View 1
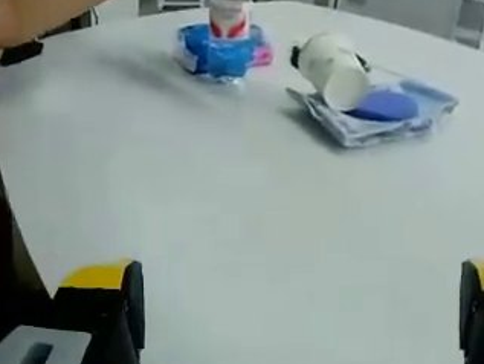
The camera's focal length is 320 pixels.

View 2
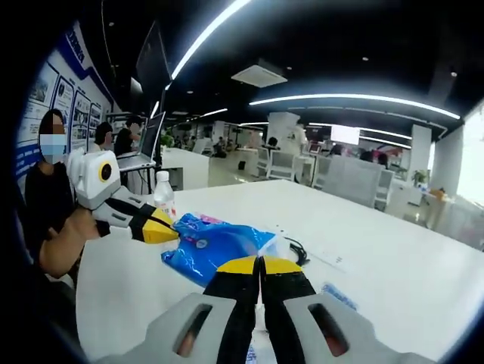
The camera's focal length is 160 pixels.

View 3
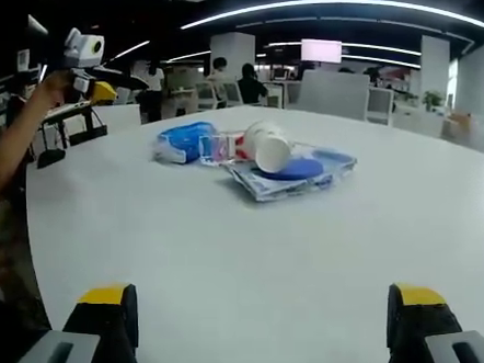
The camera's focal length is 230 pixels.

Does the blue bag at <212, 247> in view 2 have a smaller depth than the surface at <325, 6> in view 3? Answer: yes
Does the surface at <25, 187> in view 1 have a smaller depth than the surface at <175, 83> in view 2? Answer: yes
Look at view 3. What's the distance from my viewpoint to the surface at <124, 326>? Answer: 2.7 in
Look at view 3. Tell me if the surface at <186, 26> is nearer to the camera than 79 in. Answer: no
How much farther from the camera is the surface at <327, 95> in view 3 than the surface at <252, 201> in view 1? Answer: 43.0 in
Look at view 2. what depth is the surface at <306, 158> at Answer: 139.2 in
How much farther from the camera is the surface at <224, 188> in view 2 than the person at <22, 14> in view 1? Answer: 20.7 in
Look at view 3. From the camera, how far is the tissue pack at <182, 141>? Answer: 17.8 in
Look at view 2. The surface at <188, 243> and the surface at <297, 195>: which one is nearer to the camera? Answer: the surface at <188, 243>
